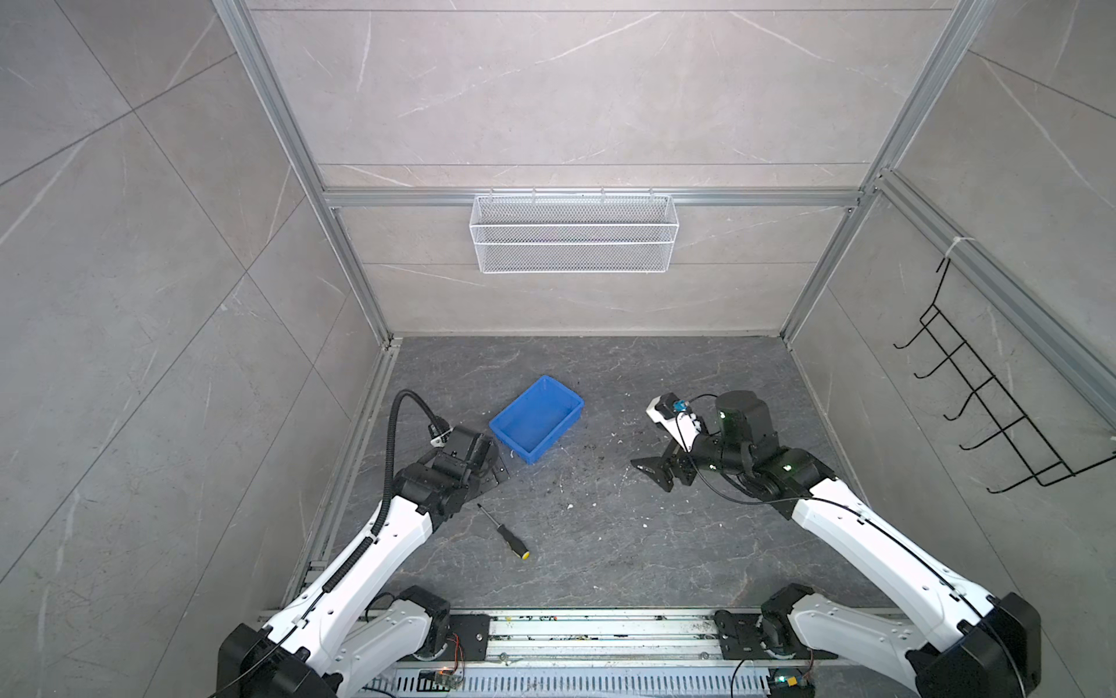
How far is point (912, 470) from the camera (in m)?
0.849
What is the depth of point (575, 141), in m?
0.857
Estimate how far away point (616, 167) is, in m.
0.901
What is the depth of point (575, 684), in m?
0.710
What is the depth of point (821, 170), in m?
0.916
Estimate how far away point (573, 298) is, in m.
1.178
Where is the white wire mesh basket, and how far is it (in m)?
(506, 241), 0.959 m
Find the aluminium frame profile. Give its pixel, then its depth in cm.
(236, 15), 68.9 cm
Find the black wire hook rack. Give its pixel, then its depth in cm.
(1033, 474), 60.8 cm
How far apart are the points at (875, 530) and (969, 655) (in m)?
0.124
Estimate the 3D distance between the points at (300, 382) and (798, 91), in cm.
115.3
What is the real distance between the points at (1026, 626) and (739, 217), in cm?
84.9
